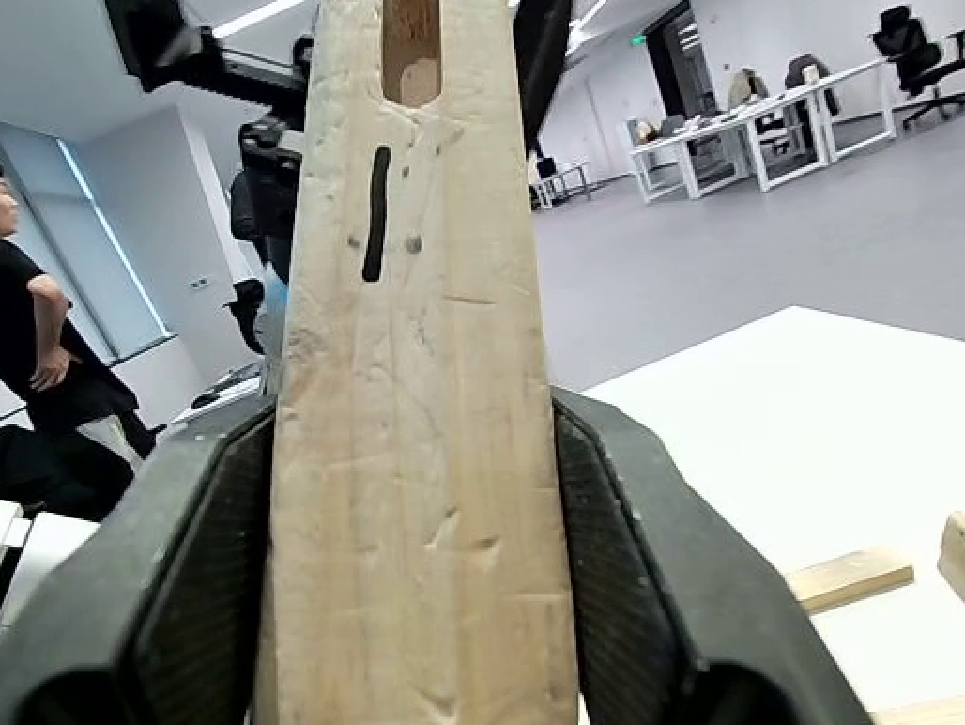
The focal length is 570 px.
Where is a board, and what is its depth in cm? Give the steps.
Pixel: (857, 575)
Edge pixels: (843, 556), (858, 600)
Apparent span = √((858 - 843)² + (600 - 556)²) = 46 px
Actual span ≈ 2.9 cm
Distance from the camera = focal length × actual span / apparent span = 570 × 2.9 / 46 = 35.9 cm
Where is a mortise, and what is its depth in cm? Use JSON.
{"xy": [410, 2], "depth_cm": 9.8}
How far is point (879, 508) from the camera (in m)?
0.403
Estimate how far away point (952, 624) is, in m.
0.304
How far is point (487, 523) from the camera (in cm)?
7.0
